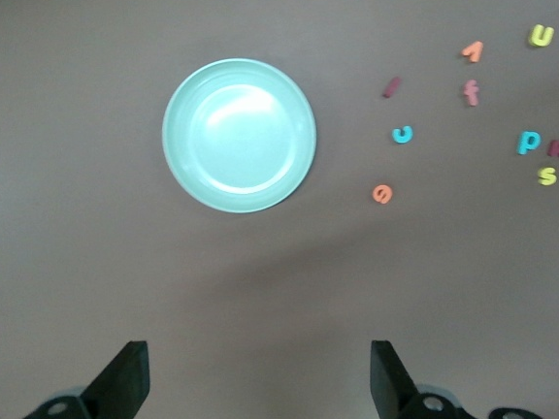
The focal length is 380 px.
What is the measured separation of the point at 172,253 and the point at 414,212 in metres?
0.353

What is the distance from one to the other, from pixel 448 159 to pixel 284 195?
0.235 m

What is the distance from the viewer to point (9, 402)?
0.592 metres

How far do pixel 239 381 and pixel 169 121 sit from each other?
402 millimetres

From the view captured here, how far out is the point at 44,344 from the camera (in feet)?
1.879

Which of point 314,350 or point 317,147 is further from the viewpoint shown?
point 314,350

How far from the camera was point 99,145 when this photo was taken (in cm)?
51.4

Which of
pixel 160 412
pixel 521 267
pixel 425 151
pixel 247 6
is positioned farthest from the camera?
pixel 160 412

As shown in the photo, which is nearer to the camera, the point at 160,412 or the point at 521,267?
the point at 521,267

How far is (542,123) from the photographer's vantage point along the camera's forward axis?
0.509 meters

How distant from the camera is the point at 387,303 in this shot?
560 millimetres

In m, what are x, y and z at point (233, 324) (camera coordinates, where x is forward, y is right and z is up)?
(0.567, -0.069, -0.173)

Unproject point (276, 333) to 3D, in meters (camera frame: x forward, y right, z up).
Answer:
(0.570, -0.005, -0.187)

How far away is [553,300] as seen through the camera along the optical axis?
1.838ft

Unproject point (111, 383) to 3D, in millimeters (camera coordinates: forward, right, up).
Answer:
(118, -53, -55)

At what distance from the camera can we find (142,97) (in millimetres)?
502

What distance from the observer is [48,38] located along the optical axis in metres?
0.486

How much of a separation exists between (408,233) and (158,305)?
0.381m

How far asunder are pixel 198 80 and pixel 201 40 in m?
0.056

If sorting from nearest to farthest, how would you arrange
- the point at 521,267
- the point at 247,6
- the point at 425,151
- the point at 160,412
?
the point at 247,6 → the point at 425,151 → the point at 521,267 → the point at 160,412

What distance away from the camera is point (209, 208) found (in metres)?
0.531

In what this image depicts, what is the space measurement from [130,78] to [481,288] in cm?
58.3
